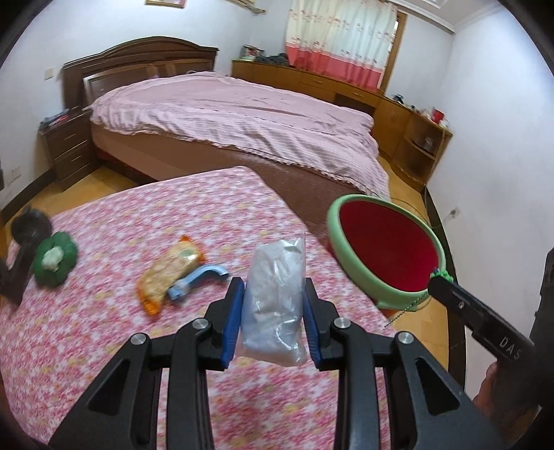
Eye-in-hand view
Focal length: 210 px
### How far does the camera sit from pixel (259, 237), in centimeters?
Roughly 30.1 cm from the viewpoint.

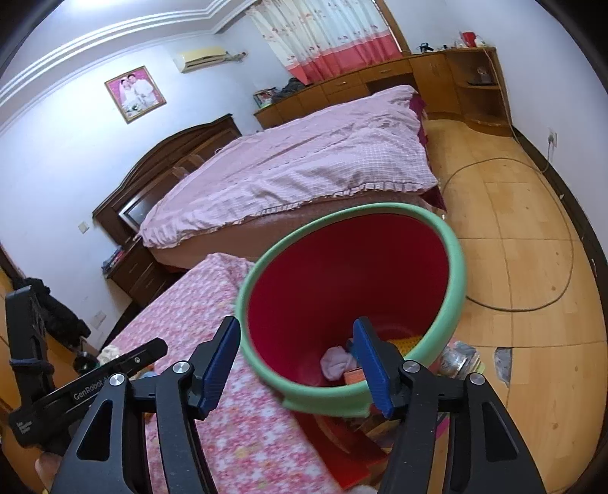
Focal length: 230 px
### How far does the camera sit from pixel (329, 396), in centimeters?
Roughly 15.0 cm from the viewpoint.

